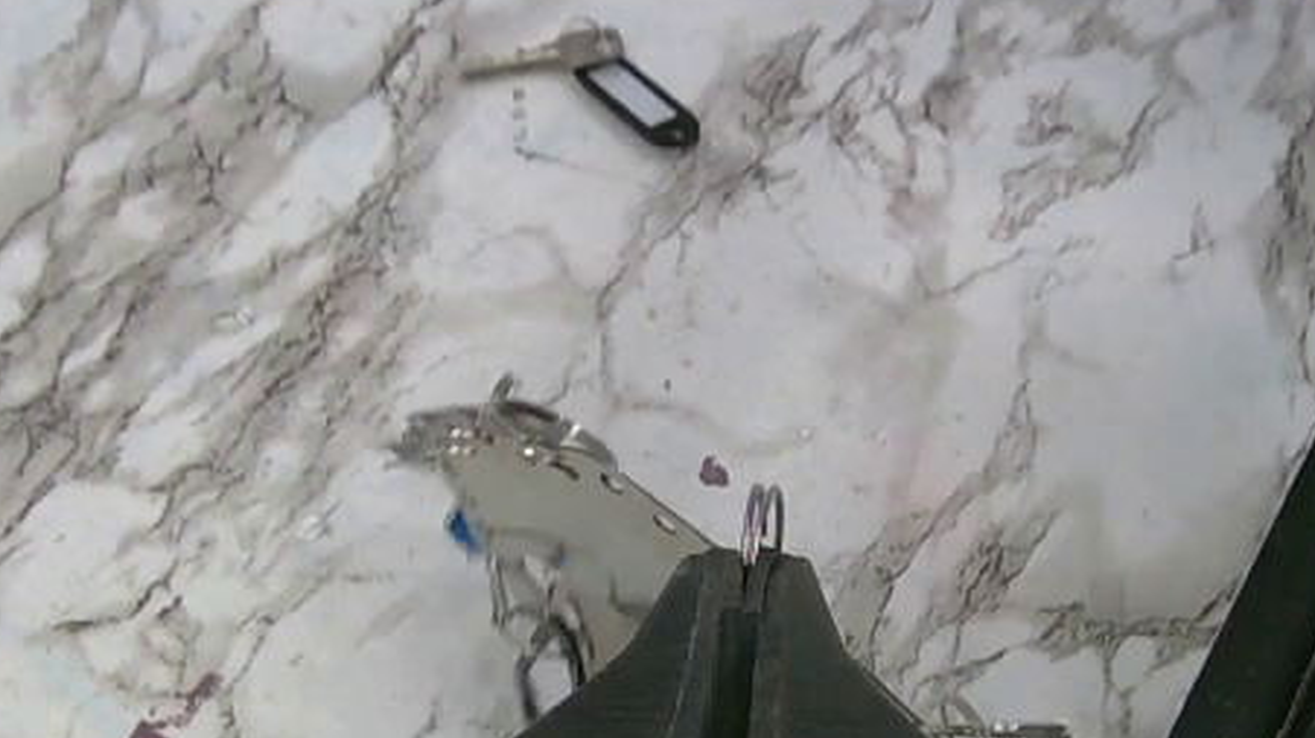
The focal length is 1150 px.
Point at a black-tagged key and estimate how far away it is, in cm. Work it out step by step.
Pixel: (622, 88)
Opposite edges: (595, 65), (689, 144)
Size in pixels = sqrt((689 - 595)^2 + (144 - 65)^2) = 123 px
Real size ≈ 4.1 cm
Distance from the camera = focal length * real size / size in pixels = 1150 * 4.1 / 123 = 38.3 cm
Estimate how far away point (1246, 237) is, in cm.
37.5
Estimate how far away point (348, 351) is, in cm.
31.9
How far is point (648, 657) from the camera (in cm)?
10.5
